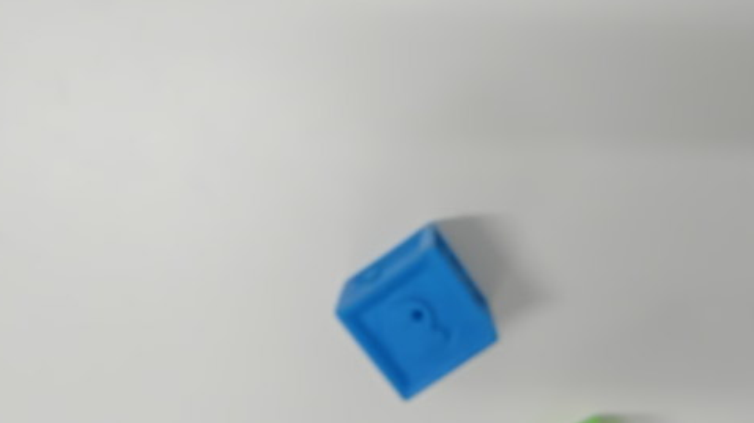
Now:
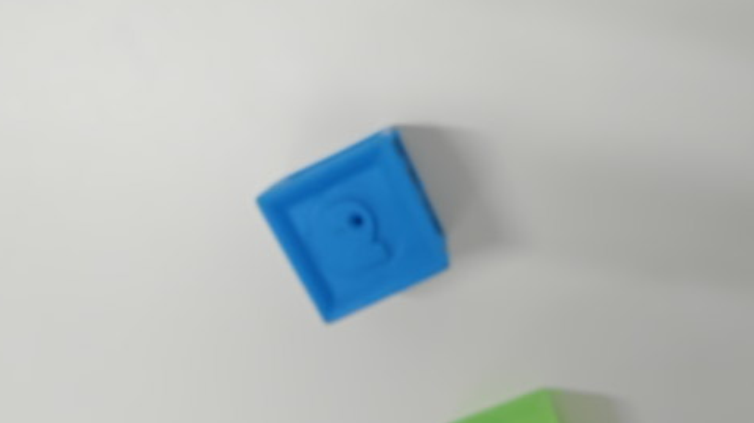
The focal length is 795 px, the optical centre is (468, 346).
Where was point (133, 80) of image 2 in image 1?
[213, 224]
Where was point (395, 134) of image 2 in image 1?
[436, 235]
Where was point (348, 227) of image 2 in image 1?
[411, 320]
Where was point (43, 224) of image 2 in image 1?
[156, 350]
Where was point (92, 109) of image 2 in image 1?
[183, 252]
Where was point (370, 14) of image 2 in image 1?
[399, 138]
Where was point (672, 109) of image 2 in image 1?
[665, 168]
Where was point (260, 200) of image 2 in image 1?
[337, 312]
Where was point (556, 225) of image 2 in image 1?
[581, 280]
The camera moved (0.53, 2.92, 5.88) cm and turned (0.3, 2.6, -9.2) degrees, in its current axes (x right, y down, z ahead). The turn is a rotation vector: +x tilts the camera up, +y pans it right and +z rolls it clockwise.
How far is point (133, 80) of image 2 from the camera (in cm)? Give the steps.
Same point in image 1: (213, 224)
Lens distortion: small
Corrected for the turn = (213, 224) rotated by (-0.3, -2.6, 9.2) degrees = (196, 184)
Disparity in y = 184 - 80 = 104 px
Pixels from centre = 184 - 346 = -162 px
Depth = (focal length * move down - pixels from centre * move ahead) / disparity = (795 * 2.92 - (-162) * 5.88) / 104 = (2321.4 - (-952.56)) / 104 = 3273.96 / 104 = 31.5 cm
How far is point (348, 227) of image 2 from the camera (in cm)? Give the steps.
Same point in image 1: (411, 320)
Lens distortion: small
Corrected for the turn = (411, 320) rotated by (-0.3, -2.6, 9.2) degrees = (379, 312)
Disparity in y = 312 - 227 = 85 px
Pixels from centre = 312 - 346 = -34 px
Depth = (focal length * move down - pixels from centre * move ahead) / disparity = (795 * 2.92 - (-34) * 5.88) / 85 = (2321.4 - (-199.92)) / 85 = 2521.32 / 85 = 29.7 cm
